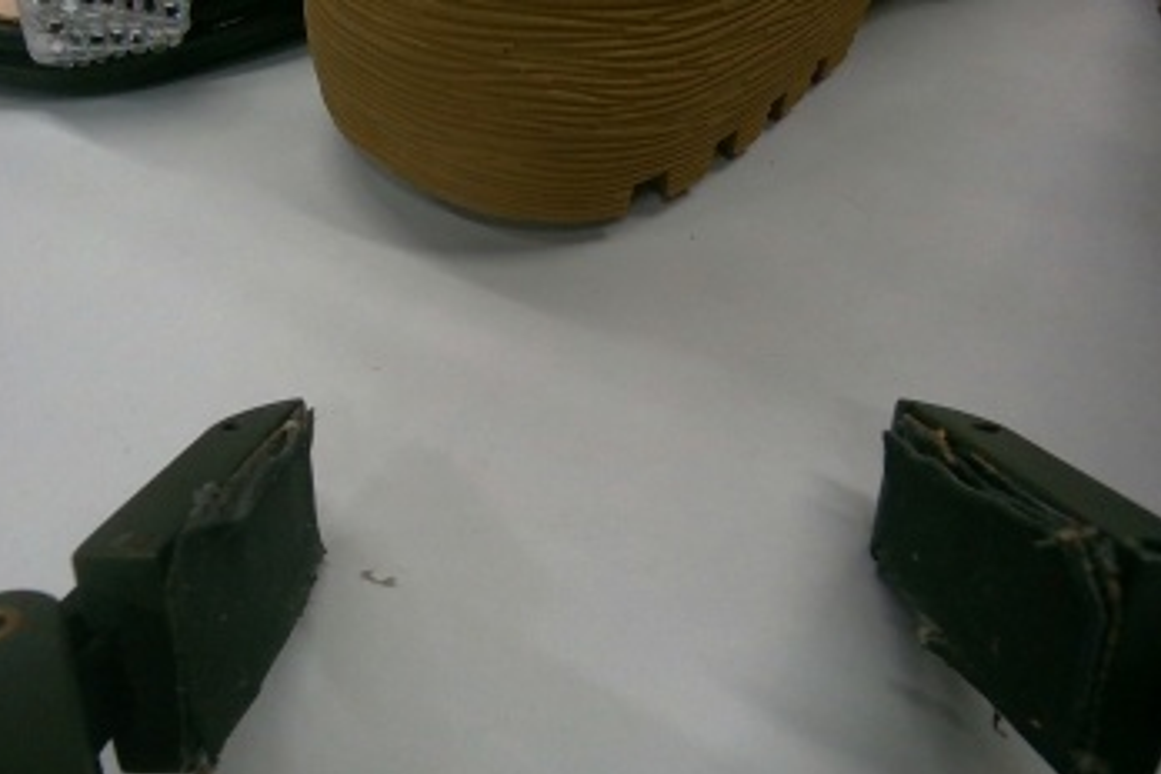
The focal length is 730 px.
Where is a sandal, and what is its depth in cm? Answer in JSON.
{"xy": [542, 108], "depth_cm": 11.3}
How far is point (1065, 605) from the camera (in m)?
0.061
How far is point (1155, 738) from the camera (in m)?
0.061
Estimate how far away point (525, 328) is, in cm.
12.6
